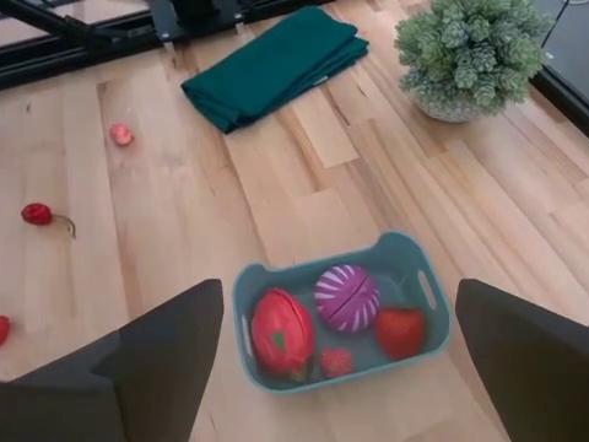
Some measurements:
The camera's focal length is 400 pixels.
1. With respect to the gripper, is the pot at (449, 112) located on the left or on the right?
Right.
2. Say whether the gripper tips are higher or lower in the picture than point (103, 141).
Lower.
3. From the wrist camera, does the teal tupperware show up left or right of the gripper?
Right.
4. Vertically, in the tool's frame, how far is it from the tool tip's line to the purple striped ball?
0.110 m down.
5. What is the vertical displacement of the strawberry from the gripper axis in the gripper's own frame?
0.132 m down.
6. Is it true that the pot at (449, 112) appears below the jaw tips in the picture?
No.
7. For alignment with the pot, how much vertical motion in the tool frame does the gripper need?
0.017 m up.
